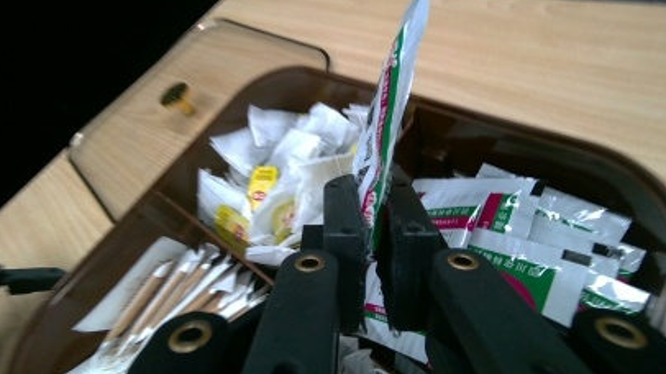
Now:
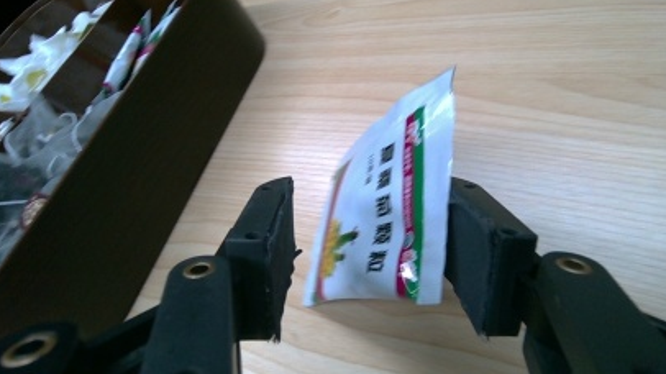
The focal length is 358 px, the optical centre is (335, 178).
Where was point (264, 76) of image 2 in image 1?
hidden
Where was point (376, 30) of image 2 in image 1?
out of view
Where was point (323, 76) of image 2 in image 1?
out of view
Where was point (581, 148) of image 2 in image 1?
out of view
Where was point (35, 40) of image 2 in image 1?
[255, 114]
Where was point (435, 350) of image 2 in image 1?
out of view
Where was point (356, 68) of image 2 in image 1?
out of view
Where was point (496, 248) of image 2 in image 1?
on the gripper
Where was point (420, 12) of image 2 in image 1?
out of view
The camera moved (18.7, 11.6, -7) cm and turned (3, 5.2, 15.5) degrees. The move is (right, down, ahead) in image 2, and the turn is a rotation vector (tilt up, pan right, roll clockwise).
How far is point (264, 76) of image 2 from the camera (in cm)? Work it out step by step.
In image 1: hidden, so can't triangulate
Depth by eye ≈ 24.2 cm
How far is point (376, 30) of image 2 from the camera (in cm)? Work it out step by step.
In image 1: out of view, so can't triangulate
Depth by eye ≈ 22.1 cm
